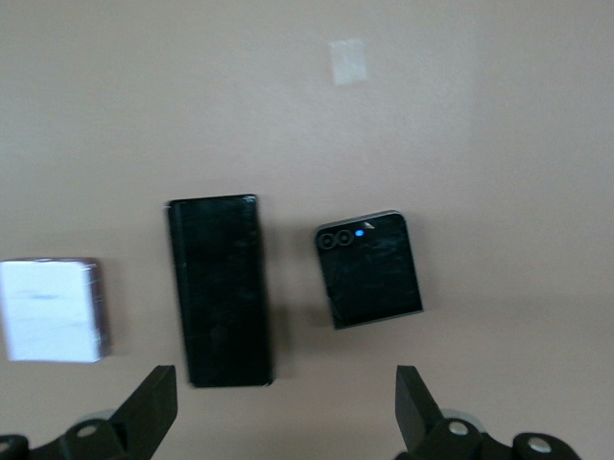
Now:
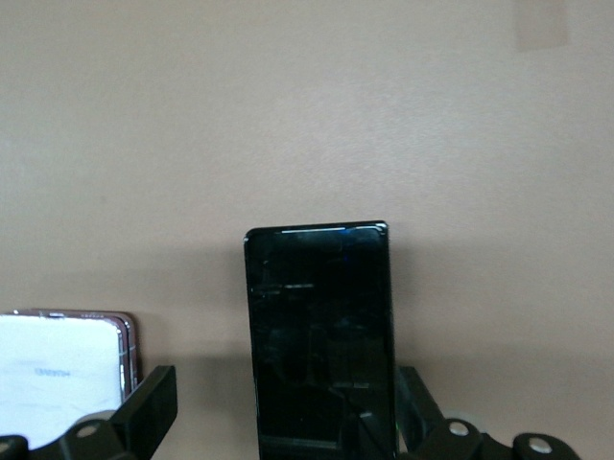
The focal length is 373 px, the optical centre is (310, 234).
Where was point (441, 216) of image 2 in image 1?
[291, 190]
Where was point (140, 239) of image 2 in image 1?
[97, 208]
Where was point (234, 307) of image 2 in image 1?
[163, 251]
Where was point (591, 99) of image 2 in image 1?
[379, 115]
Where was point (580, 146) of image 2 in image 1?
[374, 145]
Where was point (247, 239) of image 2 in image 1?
[169, 206]
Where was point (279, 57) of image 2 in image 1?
[182, 85]
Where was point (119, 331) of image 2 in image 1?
[87, 269]
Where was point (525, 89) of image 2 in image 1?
[339, 109]
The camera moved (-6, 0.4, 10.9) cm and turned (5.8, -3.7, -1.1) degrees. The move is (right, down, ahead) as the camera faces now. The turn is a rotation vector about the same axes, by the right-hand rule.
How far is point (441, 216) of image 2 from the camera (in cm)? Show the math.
Same point in image 1: (291, 190)
Lens distortion: small
Corrected for the turn = (291, 190) rotated by (-5.8, 3.7, 1.1) degrees = (316, 228)
Disparity in x = 316 - 441 = -125 px
Pixels from centre = 316 - 310 = 6 px
Depth = (focal length * move right - pixels from centre * move ahead) / disparity = (373 * (-6) - 6 * 10.9) / (-125) = (-2238 - 65.4) / (-125) = -2303.4 / (-125) = 18.4 cm
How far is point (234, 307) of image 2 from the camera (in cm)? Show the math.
Same point in image 1: (163, 251)
Lens distortion: small
Corrected for the turn = (163, 251) rotated by (-5.8, 3.7, 1.1) degrees = (188, 286)
Disparity in x = 188 - 234 = -46 px
Pixels from centre = 188 - 310 = -122 px
Depth = (focal length * move right - pixels from centre * move ahead) / disparity = (373 * (-6) - (-122) * 10.9) / (-46) = (-2238 - (-1329.8)) / (-46) = -908.2 / (-46) = 19.7 cm
